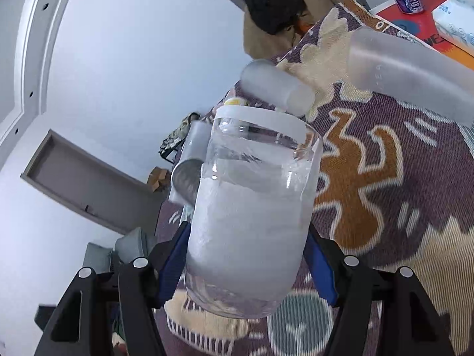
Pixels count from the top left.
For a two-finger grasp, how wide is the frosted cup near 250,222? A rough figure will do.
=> 5 centimetres
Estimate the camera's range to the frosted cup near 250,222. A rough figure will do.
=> 8 centimetres
